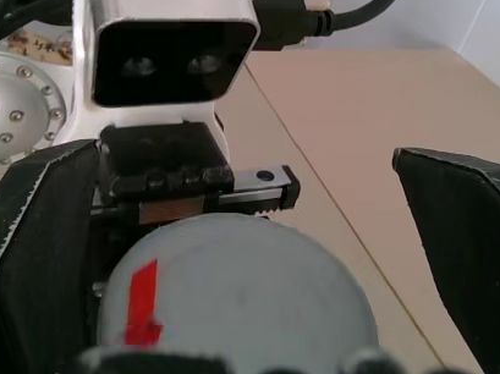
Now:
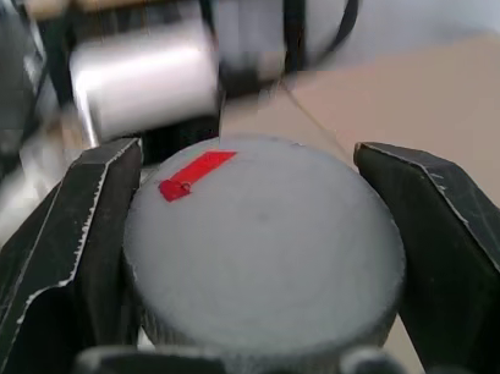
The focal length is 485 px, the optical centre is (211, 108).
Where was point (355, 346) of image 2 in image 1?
on the gripper
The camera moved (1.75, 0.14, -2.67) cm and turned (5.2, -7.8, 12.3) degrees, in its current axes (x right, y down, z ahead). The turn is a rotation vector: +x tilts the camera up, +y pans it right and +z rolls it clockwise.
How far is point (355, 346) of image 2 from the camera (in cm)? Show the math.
In image 1: it moves with the camera, so can't triangulate
Depth ≈ 6.6 cm
